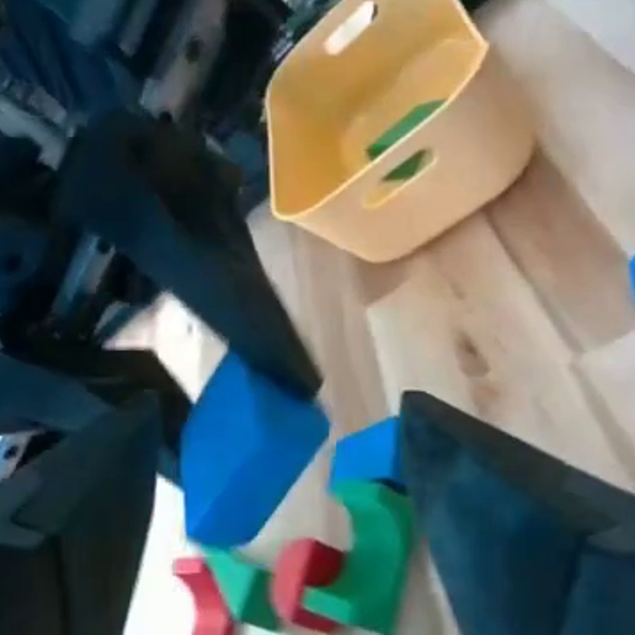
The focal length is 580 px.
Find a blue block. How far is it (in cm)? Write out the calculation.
Pixel: (248, 447)
Edge pixels: (190, 534), (281, 387)
Apparent span = sqrt((281 - 190)^2 + (534 - 387)^2) = 173 px
True span ≈ 3.5 cm
Depth = focal length * true span / apparent span = 580 * 3.5 / 173 = 11.7 cm
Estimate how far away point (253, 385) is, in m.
0.121
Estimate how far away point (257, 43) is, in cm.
17.0
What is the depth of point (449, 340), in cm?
30.1
